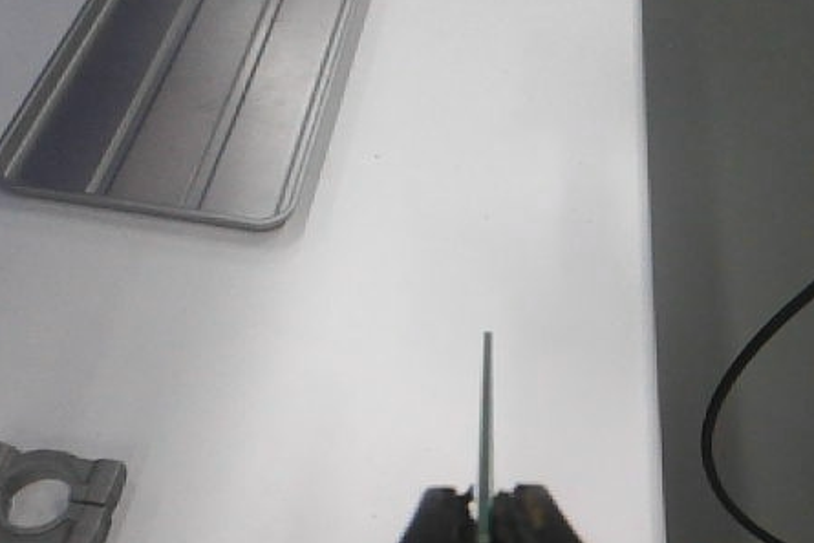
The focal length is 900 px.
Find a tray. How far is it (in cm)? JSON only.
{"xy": [180, 101], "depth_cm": 47.5}
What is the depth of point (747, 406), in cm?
134.2
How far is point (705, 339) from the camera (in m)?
1.375
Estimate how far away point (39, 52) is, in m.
0.478
